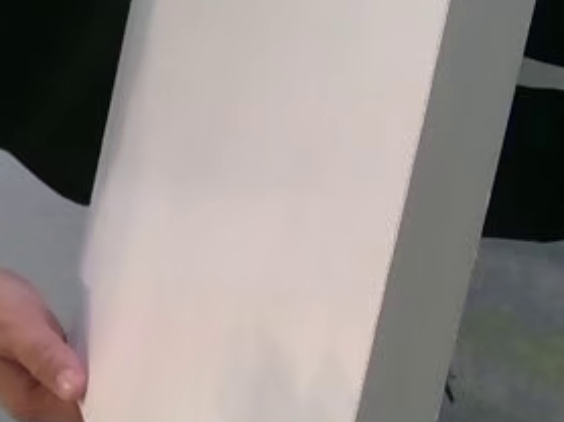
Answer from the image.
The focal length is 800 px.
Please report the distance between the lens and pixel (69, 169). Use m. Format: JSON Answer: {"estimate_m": 0.60}
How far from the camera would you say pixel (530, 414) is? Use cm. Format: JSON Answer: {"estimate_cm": 124}
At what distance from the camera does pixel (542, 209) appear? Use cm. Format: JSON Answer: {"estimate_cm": 81}
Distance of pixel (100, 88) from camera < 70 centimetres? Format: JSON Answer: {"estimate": true}
